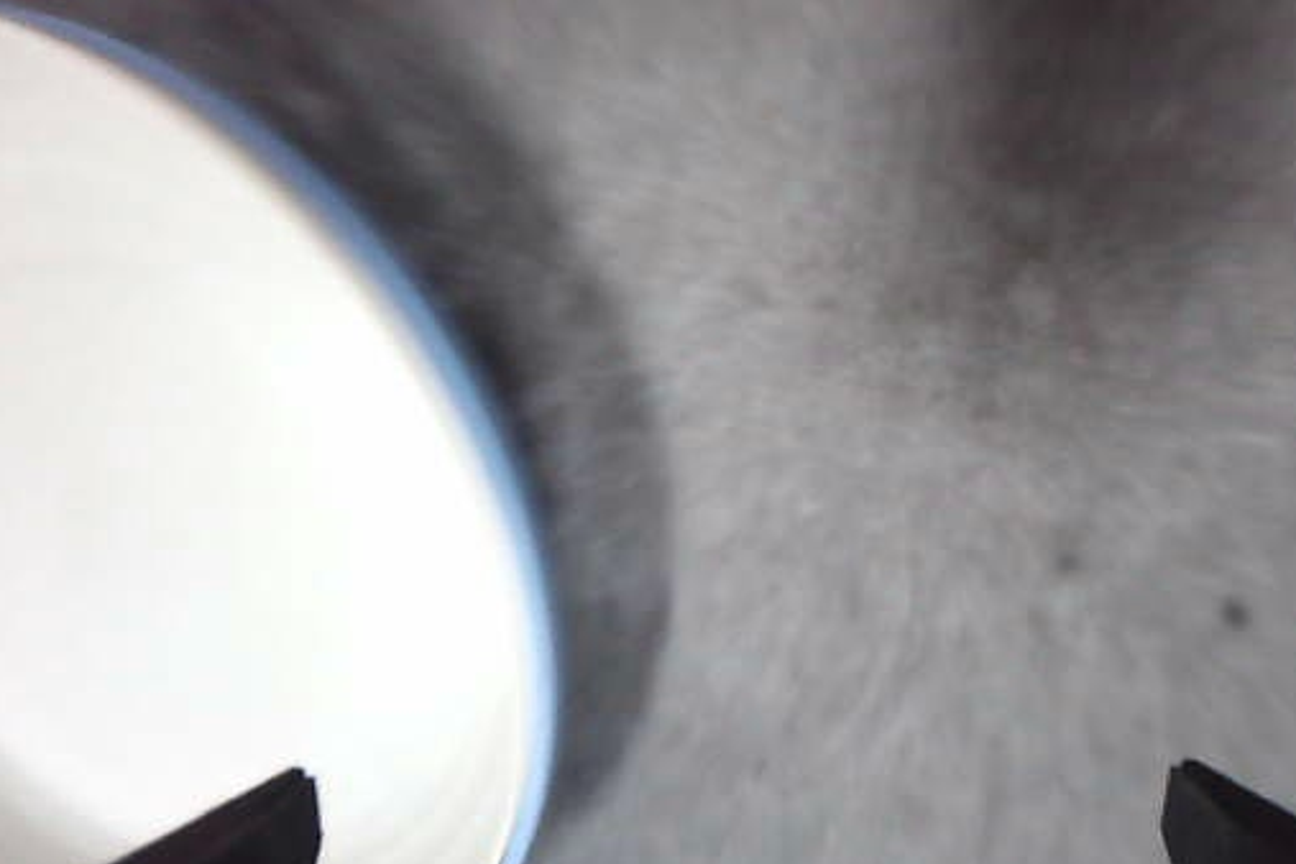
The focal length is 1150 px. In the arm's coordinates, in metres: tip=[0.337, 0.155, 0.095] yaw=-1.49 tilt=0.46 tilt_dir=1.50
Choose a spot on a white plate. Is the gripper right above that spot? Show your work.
White plate: at (162, 532)
Spot straight below the gripper: (941, 595)
Gap right in the image ≈ -0.157 m
Gap up in the image ≈ -0.008 m (measured in the arm's xy plane; from this camera angle, the point appears above the landing spot)
Image right, in the arm's axes = (cos(yaw), sin(yaw)) = (cos(-1.49), sin(-1.49)) = (0.081, -0.997)
Image up, in the arm's axes = (-sin(yaw), cos(yaw)) = (0.997, 0.081)
Move = gap right × image right + gap up × image up = -0.157 × (0.081, -0.997) + (-0.008) × (0.997, 0.081) = (-0.021, 0.156) m
New position = tip + move = (0.337, 0.155) + (-0.021, 0.156) = (0.316, 0.311) m
Length of the move = √((-0.021)² + 0.156²) = 0.157 m
Lined up (within 0.02 m)? 0.157 ≥ 0.02, so no
